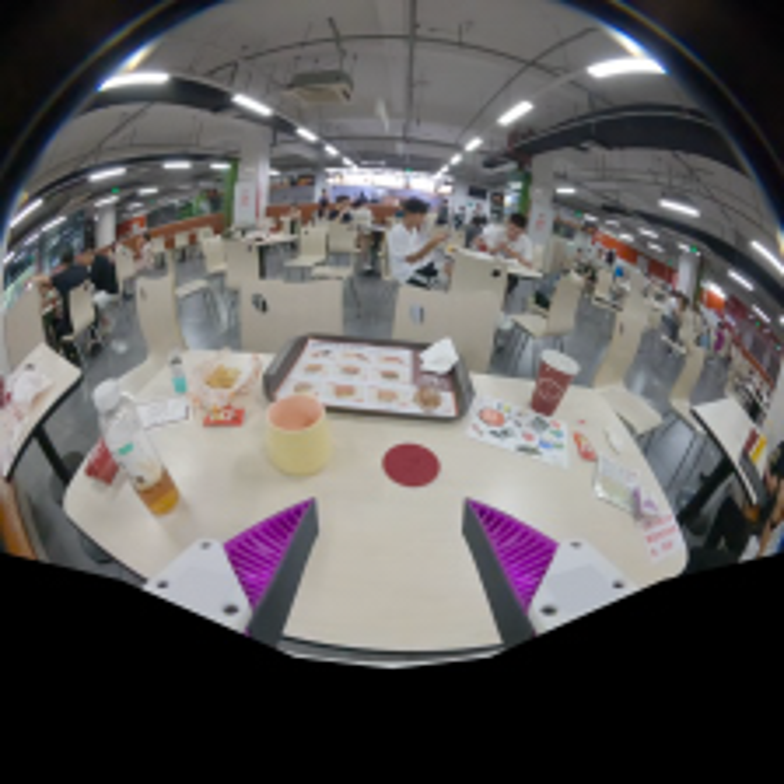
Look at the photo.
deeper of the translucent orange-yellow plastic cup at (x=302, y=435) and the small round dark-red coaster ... The small round dark-red coaster
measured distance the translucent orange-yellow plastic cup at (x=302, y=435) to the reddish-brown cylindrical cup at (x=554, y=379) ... 48.5 centimetres
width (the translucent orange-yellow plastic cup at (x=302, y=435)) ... 8.4 centimetres
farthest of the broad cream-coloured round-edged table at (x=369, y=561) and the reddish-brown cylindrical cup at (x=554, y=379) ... The reddish-brown cylindrical cup
